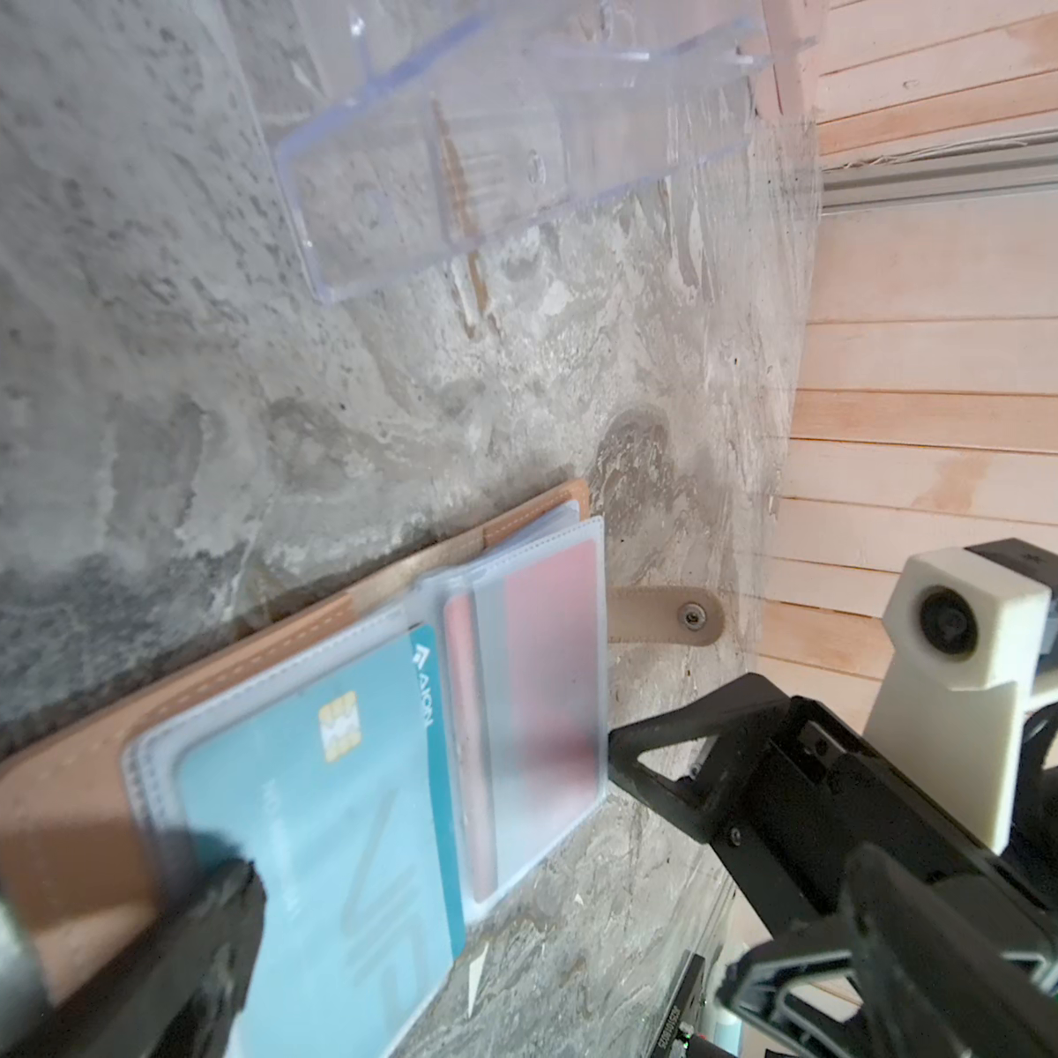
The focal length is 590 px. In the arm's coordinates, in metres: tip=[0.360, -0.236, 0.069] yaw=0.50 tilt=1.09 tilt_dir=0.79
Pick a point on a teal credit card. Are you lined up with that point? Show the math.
Teal credit card: at (303, 791)
Spot straight below the gripper: (341, 791)
Offset right in the image ~ -0.007 m
Offset up in the image ~ 0.005 m
Image right, in the arm's axes = (cos(yaw), sin(yaw)) = (cos(0.50), sin(0.50)) = (0.878, 0.479)
Image up, in the arm's axes = (-sin(yaw), cos(yaw)) = (-0.479, 0.878)
Move = offset right * image right + offset up * image up = -0.007 * (0.878, 0.479) + 0.005 * (-0.479, 0.878) = (-0.009, 0.001) m
Target = tip + move = (0.360, -0.236) + (-0.009, 0.001) = (0.351, -0.235) m
Distance to move = sqrt((-0.009)**2 + 0.001**2) = 0.009 m
Lined up (within 0.02 m)? 0.009 < 0.02, so yes
